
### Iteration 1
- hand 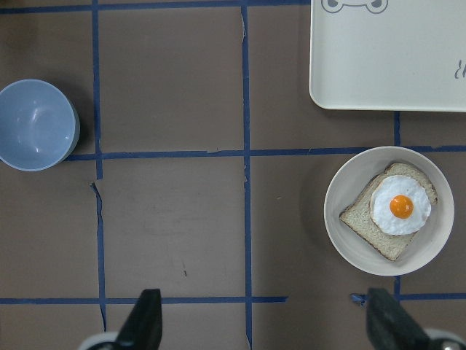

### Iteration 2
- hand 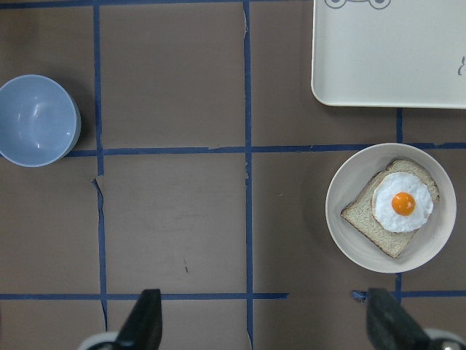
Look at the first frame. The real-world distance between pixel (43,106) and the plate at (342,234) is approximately fifty-one centimetres.
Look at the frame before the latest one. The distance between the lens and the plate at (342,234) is fifty-three centimetres.

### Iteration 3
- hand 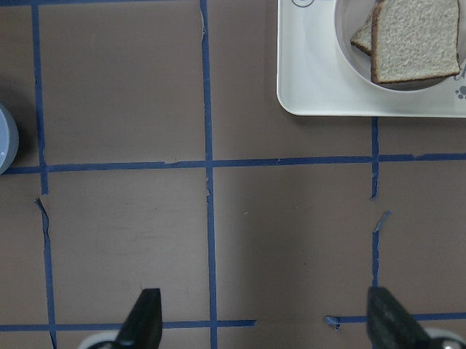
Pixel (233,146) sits forty-nine centimetres from the camera.
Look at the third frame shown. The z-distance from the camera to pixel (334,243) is forty-nine centimetres.
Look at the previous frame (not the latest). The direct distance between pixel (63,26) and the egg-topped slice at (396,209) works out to fifty-nine centimetres.
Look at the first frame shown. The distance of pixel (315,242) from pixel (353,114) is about twenty-one centimetres.
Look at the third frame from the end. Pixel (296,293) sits fifty-five centimetres from the camera.
